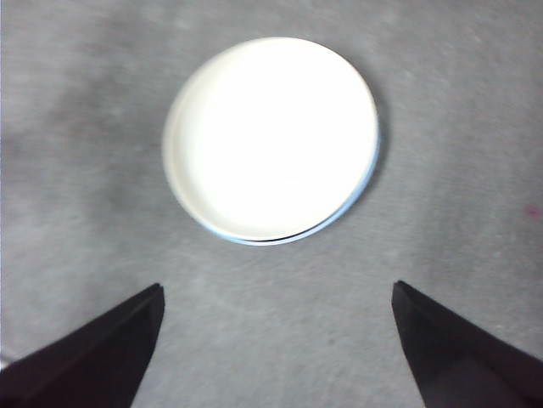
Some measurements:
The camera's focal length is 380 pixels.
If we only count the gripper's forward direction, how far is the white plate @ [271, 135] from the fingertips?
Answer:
Something like 28.6 cm.
